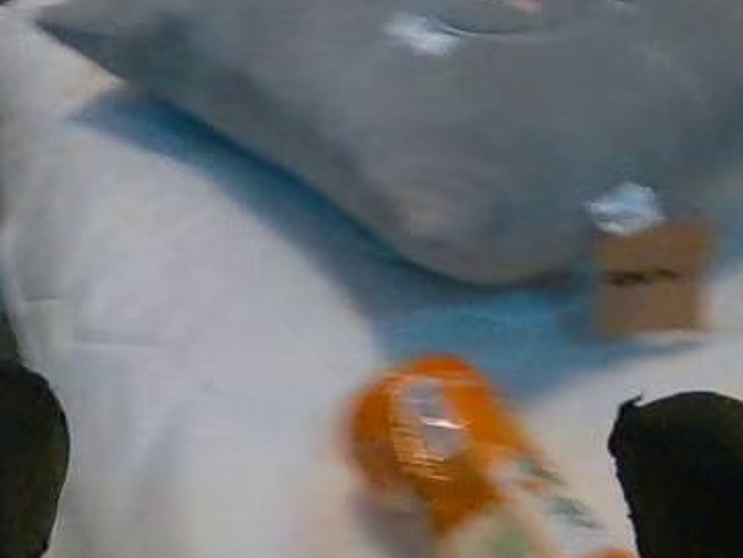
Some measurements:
Q1. Estimate the brown pillow tag at (651, 284)'s real width, not how big it looks in the image. (Unit: meters)
A1. Roughly 0.044 metres

Q2. How far does the camera sit from the brown pillow tag at (651, 284) (meters)?
A2. Roughly 0.350 metres

